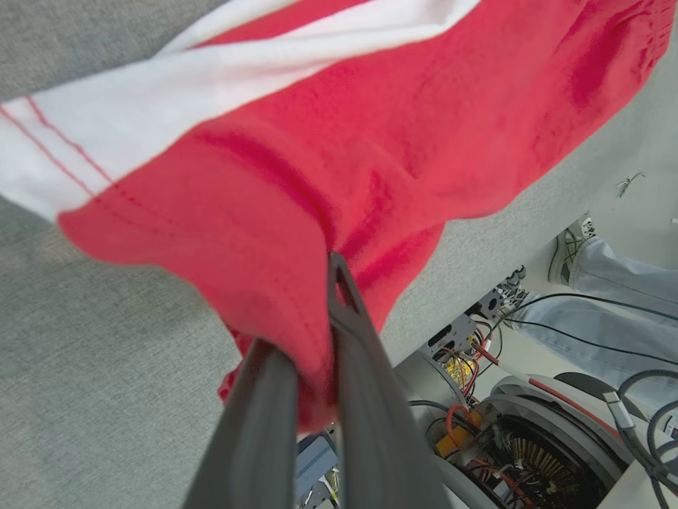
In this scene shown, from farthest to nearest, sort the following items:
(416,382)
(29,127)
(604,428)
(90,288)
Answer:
(416,382) > (604,428) > (90,288) > (29,127)

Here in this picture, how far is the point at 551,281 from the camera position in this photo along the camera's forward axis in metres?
1.055

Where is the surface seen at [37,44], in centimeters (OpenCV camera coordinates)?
(-9.3, -6.5, 9.3)

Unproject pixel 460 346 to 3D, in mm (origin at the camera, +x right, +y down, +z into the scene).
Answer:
(250, 189, 739)

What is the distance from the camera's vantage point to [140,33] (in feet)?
0.350

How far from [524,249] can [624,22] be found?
0.582 ft

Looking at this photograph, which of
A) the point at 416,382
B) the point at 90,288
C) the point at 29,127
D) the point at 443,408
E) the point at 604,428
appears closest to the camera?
the point at 29,127

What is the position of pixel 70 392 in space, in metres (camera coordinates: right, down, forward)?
(-0.112, 0.058, 0.133)

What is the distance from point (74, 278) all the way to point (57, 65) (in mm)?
74

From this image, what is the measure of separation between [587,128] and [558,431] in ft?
0.971

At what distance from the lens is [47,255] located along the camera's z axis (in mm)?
113

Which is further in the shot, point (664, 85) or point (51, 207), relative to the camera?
point (664, 85)

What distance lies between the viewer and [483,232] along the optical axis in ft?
0.861

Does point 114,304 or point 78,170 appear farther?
point 114,304

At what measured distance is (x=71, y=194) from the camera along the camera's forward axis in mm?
108

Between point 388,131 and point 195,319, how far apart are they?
0.128 m

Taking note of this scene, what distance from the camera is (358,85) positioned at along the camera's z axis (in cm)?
15.3

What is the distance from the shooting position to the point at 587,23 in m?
0.220

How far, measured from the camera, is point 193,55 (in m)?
0.115

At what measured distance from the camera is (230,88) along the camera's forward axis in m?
0.123

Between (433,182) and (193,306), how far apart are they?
13.9 cm

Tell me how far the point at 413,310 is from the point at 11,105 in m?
0.237

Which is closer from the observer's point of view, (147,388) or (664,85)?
(147,388)
